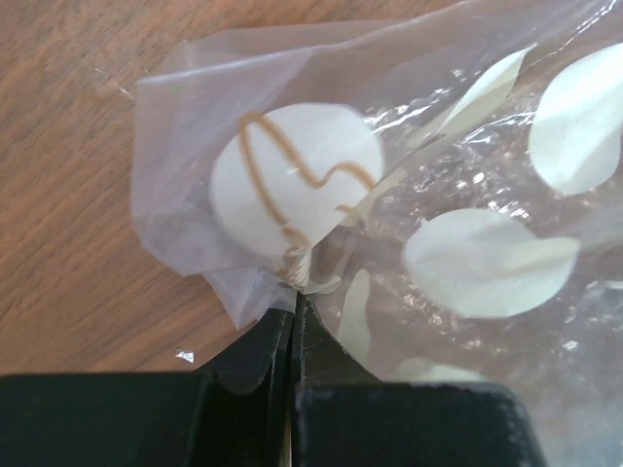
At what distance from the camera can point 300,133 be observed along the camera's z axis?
4.66 inches

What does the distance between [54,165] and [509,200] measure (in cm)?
14.9

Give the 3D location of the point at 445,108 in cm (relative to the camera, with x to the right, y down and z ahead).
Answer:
(4.0, -4.1, 12.0)

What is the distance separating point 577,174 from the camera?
13.1 centimetres

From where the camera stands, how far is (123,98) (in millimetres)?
108

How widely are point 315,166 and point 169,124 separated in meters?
0.05

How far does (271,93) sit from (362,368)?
8.2 cm

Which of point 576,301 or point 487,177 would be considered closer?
point 487,177

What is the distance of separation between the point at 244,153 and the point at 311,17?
4.3cm

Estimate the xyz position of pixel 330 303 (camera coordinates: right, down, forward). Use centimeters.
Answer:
(0.5, 2.4, 13.9)

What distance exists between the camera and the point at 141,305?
0.476ft

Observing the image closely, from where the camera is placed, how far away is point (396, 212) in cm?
12.9

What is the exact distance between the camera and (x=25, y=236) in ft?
0.41

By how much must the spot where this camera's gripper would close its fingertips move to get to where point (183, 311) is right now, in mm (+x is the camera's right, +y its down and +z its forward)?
(-45, 5, 1)

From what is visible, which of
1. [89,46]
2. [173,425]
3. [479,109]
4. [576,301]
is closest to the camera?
[173,425]

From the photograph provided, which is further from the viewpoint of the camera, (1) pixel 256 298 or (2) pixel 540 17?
(1) pixel 256 298

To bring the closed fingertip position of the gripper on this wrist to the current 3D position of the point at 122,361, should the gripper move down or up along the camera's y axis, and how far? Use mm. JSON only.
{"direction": "down", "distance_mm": 28}

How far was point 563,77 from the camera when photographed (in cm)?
11.8

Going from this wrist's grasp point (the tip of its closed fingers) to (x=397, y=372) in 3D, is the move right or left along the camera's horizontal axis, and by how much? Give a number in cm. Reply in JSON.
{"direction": "right", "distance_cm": 4.0}

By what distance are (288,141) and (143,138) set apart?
4.4cm

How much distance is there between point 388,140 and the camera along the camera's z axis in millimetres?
121

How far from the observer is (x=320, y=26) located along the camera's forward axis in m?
0.10

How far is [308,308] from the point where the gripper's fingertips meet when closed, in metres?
0.03

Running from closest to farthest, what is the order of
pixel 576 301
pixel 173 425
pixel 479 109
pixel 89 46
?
pixel 173 425
pixel 89 46
pixel 479 109
pixel 576 301

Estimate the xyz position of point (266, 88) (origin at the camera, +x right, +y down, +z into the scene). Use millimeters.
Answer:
(-15, -44, 113)

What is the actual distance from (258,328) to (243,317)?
50 millimetres
